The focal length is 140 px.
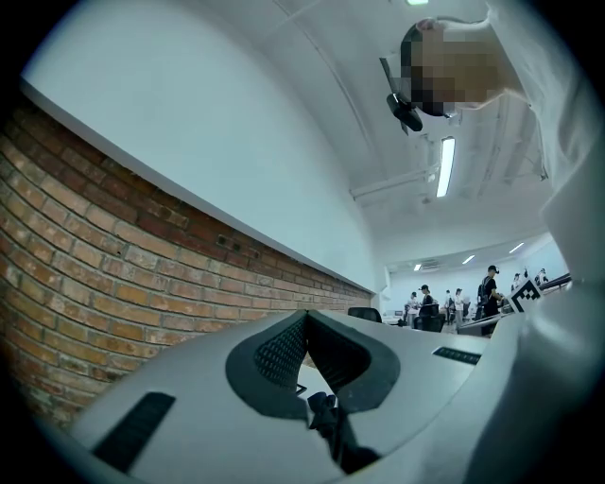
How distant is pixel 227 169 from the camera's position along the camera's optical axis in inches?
18.58

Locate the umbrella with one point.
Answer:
(326, 416)

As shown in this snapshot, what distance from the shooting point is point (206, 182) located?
40.2cm

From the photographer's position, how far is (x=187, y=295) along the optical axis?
0.404 meters

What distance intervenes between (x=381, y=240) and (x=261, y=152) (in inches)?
127.71

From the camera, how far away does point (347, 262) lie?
140.0cm

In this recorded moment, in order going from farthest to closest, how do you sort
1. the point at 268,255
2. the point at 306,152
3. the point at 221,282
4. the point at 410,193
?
the point at 410,193 → the point at 306,152 → the point at 268,255 → the point at 221,282

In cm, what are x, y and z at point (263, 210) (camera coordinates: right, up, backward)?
(-17.4, 13.5, -59.9)

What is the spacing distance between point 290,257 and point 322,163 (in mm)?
1013

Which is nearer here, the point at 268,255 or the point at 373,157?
the point at 268,255

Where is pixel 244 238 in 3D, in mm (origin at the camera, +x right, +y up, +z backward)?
(-280, 13, -647)

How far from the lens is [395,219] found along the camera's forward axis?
3.038m

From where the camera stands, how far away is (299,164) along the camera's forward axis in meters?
0.920

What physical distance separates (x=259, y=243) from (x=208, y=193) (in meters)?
0.363

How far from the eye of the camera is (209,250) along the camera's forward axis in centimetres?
50.3

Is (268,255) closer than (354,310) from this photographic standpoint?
Yes

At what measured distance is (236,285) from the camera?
0.574 meters

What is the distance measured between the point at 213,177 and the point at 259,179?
222 millimetres
